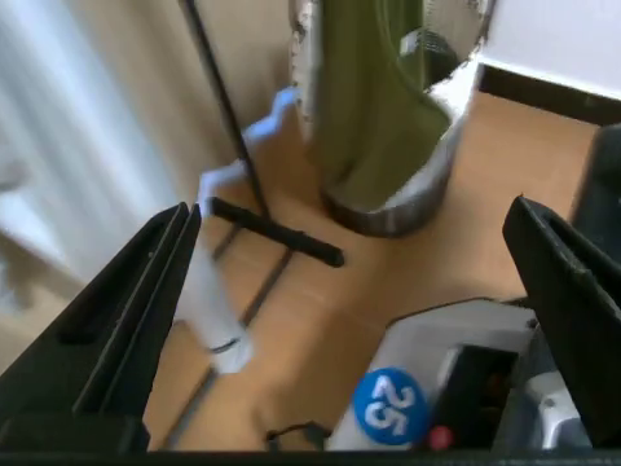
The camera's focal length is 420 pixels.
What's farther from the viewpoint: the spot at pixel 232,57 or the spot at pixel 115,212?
spot at pixel 232,57
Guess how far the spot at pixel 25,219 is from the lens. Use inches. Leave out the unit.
19.0
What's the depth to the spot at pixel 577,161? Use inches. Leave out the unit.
42.6
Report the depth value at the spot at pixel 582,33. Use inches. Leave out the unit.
41.0
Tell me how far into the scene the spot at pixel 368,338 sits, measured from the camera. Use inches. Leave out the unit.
35.0
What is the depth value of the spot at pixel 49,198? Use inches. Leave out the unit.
15.9
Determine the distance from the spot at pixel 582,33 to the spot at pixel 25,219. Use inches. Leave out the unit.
49.0
